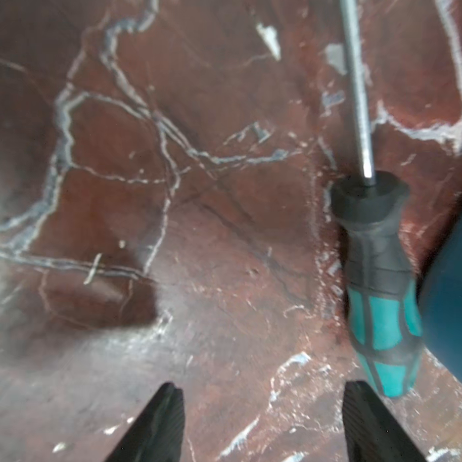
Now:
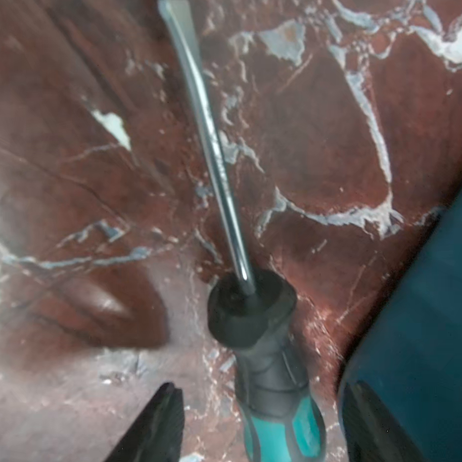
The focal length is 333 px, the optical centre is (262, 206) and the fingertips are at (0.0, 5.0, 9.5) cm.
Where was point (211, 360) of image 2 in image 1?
[321, 261]
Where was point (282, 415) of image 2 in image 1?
[396, 293]
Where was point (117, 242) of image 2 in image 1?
[264, 143]
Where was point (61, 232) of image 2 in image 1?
[227, 131]
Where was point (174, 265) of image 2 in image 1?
[302, 169]
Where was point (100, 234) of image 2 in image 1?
[253, 135]
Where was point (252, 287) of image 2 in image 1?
[372, 179]
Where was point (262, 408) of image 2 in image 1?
[380, 287]
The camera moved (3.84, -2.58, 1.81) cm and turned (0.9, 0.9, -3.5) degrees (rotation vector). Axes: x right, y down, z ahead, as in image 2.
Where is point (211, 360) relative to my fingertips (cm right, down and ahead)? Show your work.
Match in image 1: (321, 261)
Lens distortion: small
Without the rotation = (321, 261) rotated by (-0.9, -0.9, 3.5) degrees = (312, 270)
Disparity in x = 312 - 211 = 101 px
Pixels from centre = 312 - 262 = 50 px
Depth = (focal length * move right - pixels from centre * move ahead) / disparity = (333 * 3.84 - 50 * 1.81) / 101 = (1278.72 - 90.5) / 101 = 1188.22 / 101 = 11.8 cm
Right of the camera ≈ -1.8 cm
Down from the camera ≈ 5.1 cm
Offset = (right, down, depth) - fingertips = (-1.8, 5.1, 11.8) - (0.0, 5.0, 9.5) = (-1.8, 0.1, 2.3) cm
Between the fingers? no
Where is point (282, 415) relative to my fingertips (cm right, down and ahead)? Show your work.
Match in image 1: (396, 293)
Lens distortion: small
Without the rotation = (396, 293) rotated by (-0.9, -0.9, 3.5) degrees = (385, 306)
Disparity in y = 306 - 415 = -109 px
Pixels from centre = 306 - 206 = 100 px
Depth = (focal length * move down - pixels from centre * move ahead) / disparity = (333 * (-2.58) - 100 * 1.81) / (-109) = (-859.14 - 181) / (-109) = -1040.14 / (-109) = 9.5 cm
Right of the camera ≈ 0.6 cm
Down from the camera ≈ 5.6 cm
Offset = (right, down, depth) - fingertips = (0.6, 5.6, 9.5) - (0.0, 5.0, 9.5) = (0.6, 0.6, 0.0) cm
Between the fingers? yes
